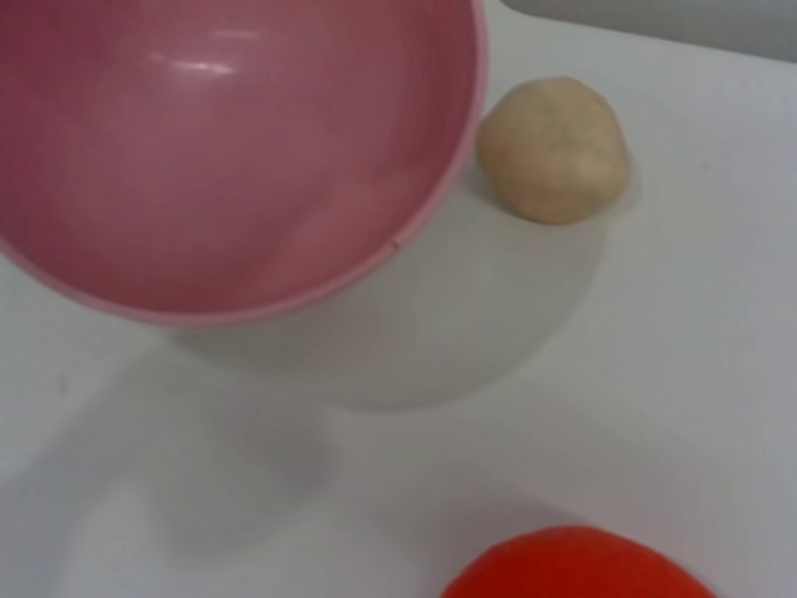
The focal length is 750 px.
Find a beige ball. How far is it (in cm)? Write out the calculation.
Pixel: (553, 150)
Opposite edges: (526, 83), (578, 221)
Span in pixels = sqrt((578 - 526)^2 + (221 - 83)^2) = 147 px
True span: about 5.8 cm
Distance from the camera = focal length * true span / span in pixels = 750 * 5.8 / 147 = 29.6 cm
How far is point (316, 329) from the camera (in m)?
0.305
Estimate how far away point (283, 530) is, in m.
0.264
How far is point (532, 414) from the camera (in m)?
0.273
